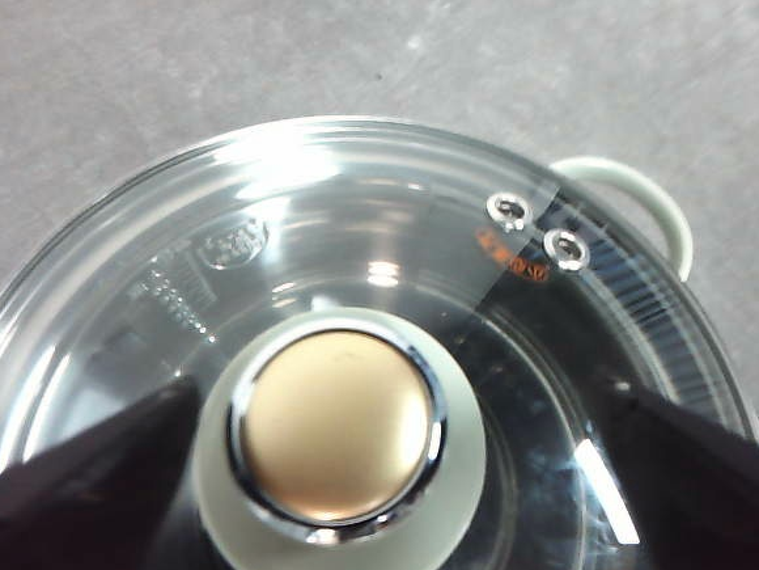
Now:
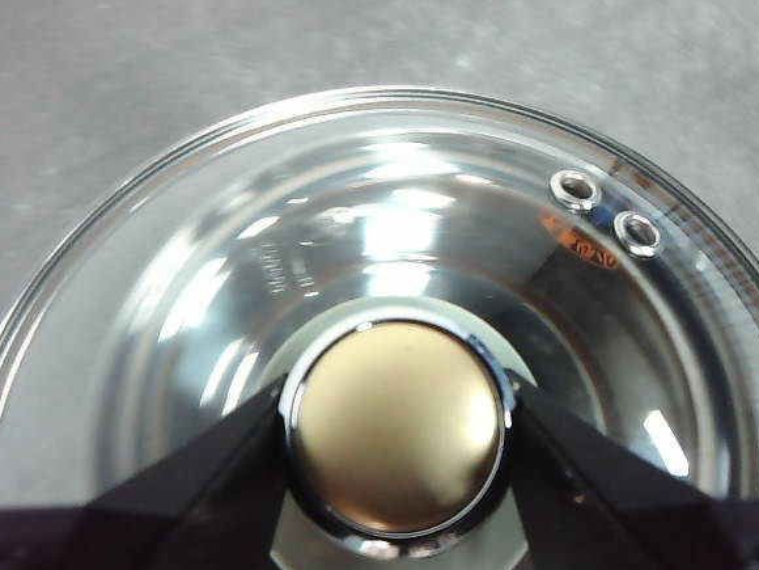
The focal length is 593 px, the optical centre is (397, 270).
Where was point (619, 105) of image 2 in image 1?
[589, 86]
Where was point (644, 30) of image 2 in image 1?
[615, 2]
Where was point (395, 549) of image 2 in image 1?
moved
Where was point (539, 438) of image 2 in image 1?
on the gripper
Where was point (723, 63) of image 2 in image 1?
[702, 36]
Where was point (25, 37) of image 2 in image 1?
out of view
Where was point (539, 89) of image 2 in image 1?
[500, 72]
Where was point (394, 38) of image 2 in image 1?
[337, 19]
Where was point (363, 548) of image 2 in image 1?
moved
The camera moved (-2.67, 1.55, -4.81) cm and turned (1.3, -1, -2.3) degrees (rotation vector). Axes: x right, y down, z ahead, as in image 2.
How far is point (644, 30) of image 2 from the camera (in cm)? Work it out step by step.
Match in image 1: (615, 2)
Lens distortion: small
Without the rotation = (615, 2) rotated by (-1.3, 1, 2.3) degrees = (635, 25)
Parallax in x = 635 - 644 = -9 px, too small to triangulate
Depth by eye ~ 51.1 cm
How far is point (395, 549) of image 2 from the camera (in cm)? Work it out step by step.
Match in image 1: it moved, so can't triangulate
Depth by eye ~ 10.4 cm
